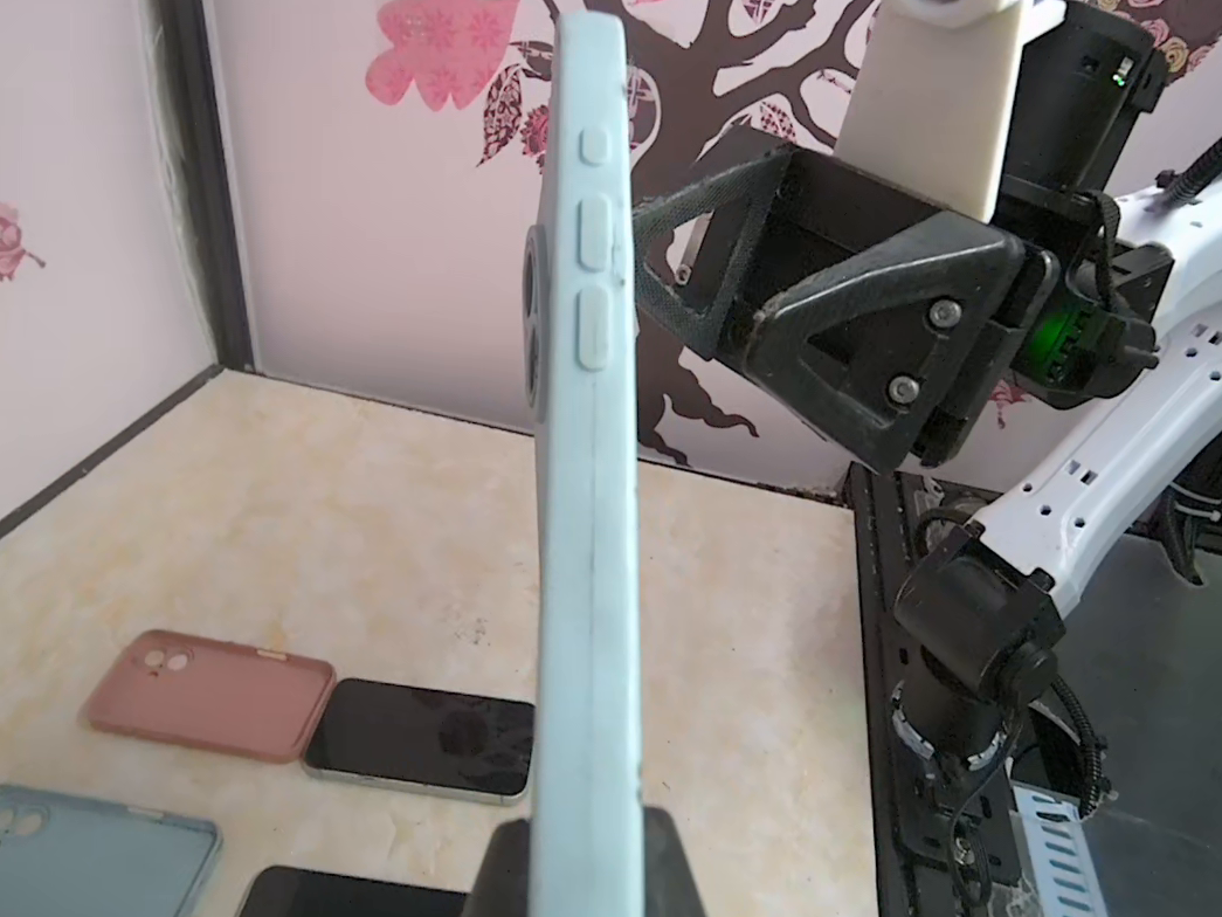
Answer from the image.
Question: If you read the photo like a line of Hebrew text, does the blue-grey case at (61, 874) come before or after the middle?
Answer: After.

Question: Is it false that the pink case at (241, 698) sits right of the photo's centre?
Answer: Yes.

